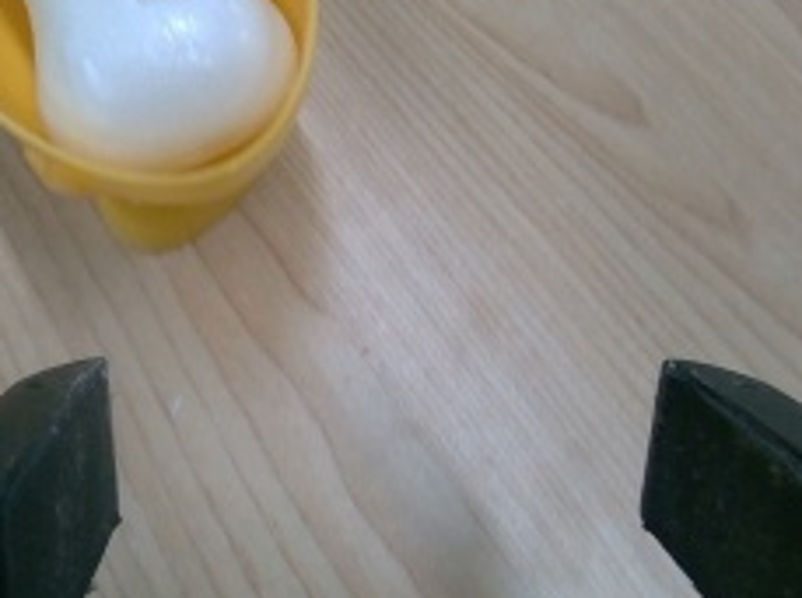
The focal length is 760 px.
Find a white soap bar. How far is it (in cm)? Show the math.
Pixel: (166, 47)
Opposite edges: (36, 57), (295, 57)
Apparent size = 295 - 36 = 259 px
Real size ≈ 4.8 cm
Depth = focal length * real size / apparent size = 760 * 4.8 / 259 = 14.1 cm
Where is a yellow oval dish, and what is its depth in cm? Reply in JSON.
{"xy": [180, 197], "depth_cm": 14.4}
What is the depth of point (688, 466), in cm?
9.1
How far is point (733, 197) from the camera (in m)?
0.181
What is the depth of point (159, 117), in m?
0.137
